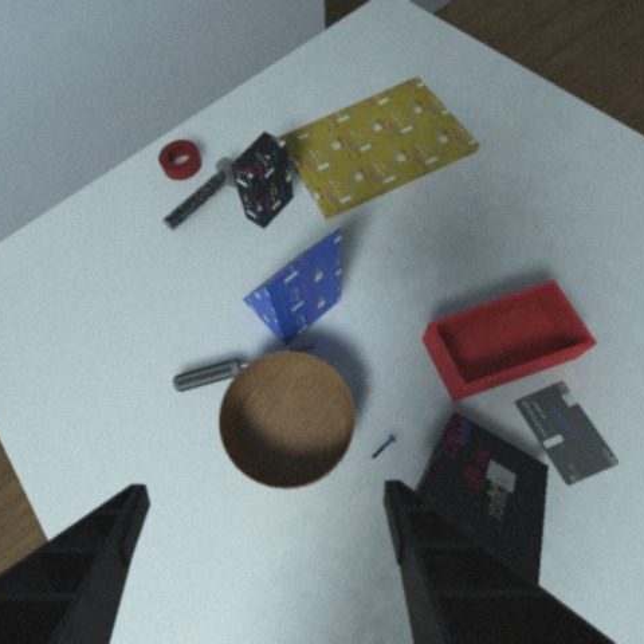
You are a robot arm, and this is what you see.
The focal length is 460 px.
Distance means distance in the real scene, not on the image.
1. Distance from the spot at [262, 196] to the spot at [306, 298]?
roughly 5.9in
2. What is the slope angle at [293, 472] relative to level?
roughly 0°
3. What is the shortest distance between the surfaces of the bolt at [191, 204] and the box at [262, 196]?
roughly 1.4in
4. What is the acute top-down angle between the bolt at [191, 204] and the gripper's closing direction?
roughly 45°
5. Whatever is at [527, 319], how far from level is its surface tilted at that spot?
roughly 0°
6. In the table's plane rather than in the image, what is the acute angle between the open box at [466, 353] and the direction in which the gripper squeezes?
roughly 17°
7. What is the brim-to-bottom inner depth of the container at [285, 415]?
roughly 2.0in
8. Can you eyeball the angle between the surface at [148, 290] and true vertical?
roughly 90°
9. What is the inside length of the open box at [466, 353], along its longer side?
roughly 4.9in
